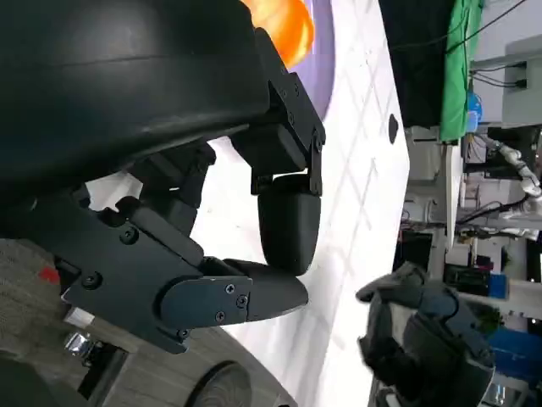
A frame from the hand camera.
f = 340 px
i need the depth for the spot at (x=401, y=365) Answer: 0.26 m
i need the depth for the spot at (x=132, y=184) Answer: 0.18 m
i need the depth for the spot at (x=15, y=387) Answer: 0.34 m
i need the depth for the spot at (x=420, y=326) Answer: 0.25 m
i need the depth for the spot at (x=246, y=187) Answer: 0.26 m
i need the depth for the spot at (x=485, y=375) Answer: 0.22 m
